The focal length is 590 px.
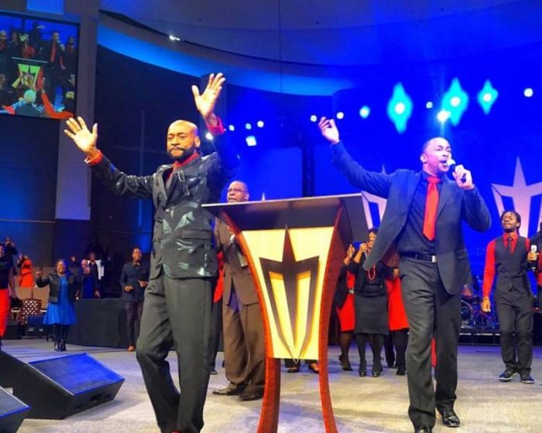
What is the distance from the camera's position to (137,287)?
31.8 ft

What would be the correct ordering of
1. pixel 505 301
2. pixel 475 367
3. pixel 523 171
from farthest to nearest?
pixel 523 171, pixel 475 367, pixel 505 301

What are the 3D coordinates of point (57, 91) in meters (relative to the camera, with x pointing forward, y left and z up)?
(15.95, 5.77, 3.38)

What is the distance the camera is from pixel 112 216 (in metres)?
17.4

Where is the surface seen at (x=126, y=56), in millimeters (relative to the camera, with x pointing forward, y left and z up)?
(18094, 4428, 4926)

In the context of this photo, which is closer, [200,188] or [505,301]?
[200,188]

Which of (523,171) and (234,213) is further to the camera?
(523,171)

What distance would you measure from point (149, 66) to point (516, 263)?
1480 cm

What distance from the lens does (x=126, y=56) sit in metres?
18.1

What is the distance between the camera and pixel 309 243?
284 centimetres

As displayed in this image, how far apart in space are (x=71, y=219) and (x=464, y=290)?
10459mm

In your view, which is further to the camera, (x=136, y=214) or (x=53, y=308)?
(x=136, y=214)

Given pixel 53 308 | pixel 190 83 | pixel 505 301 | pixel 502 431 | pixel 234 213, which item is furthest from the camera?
pixel 190 83

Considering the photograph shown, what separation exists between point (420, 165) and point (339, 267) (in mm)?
11224

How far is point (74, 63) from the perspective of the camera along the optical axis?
16125 millimetres

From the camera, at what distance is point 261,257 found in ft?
9.63

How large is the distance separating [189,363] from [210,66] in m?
16.3

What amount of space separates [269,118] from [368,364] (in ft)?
32.1

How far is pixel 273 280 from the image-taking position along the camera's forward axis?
9.55 feet

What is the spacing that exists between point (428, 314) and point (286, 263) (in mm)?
1201

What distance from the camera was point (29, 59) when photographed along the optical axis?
51.7 ft

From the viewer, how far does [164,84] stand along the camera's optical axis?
18.6m

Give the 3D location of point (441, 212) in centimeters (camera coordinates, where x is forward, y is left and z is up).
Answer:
(371, -107, 3)
